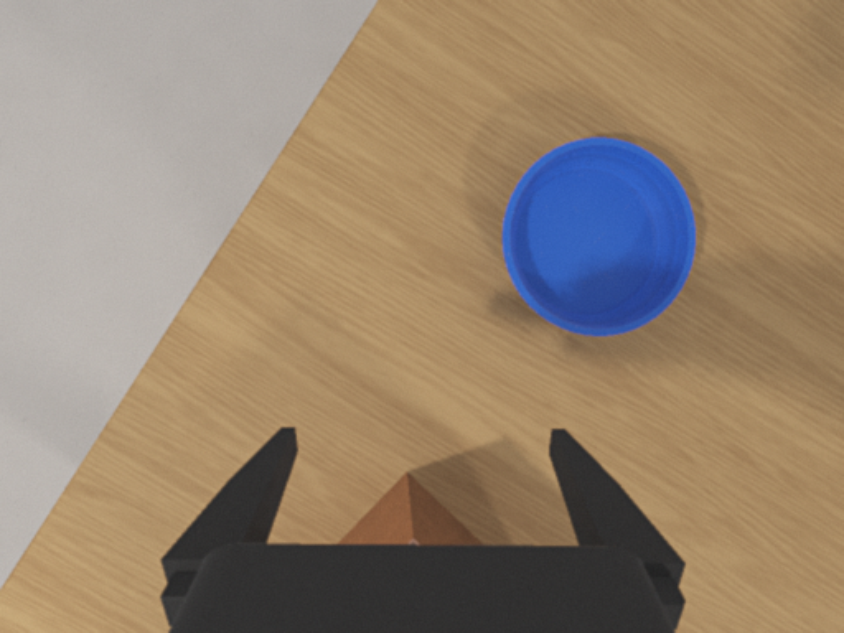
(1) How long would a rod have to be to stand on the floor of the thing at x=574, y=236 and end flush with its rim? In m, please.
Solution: 0.019
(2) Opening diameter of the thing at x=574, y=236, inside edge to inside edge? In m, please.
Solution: 0.093
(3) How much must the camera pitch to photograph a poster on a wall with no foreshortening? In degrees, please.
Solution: 86
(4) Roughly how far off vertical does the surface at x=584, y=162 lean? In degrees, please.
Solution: 29
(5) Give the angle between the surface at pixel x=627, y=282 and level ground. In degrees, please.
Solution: 1
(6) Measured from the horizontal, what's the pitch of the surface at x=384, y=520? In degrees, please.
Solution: 90
